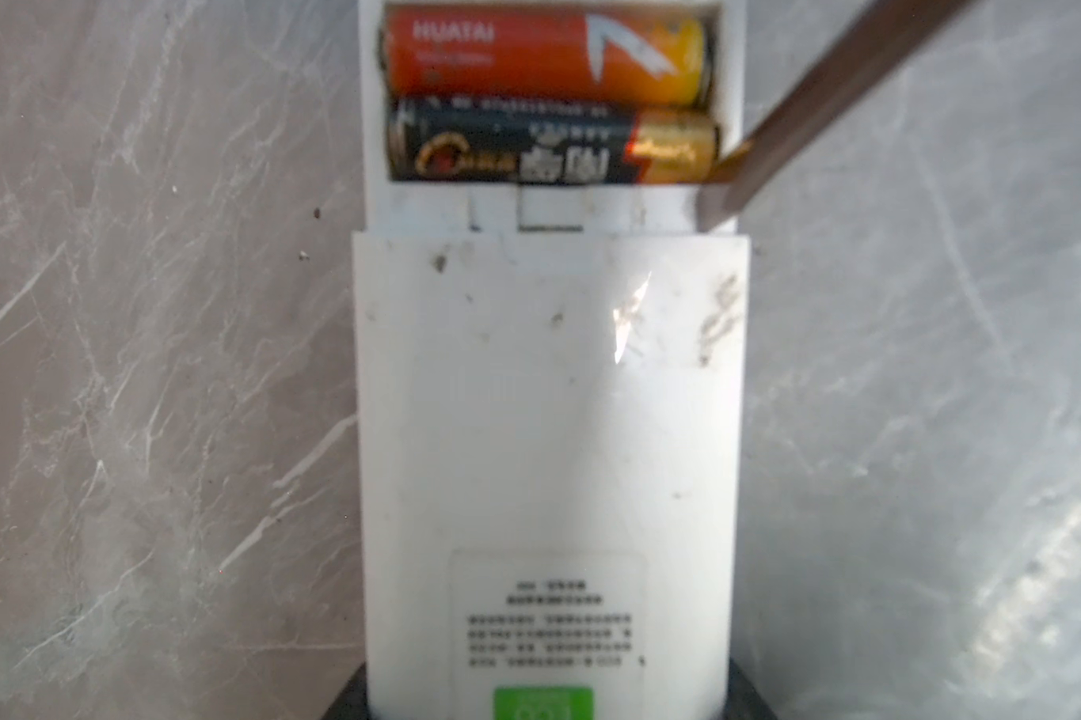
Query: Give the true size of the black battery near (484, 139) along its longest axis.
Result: I make the black battery near (484, 139) about 44 millimeters.
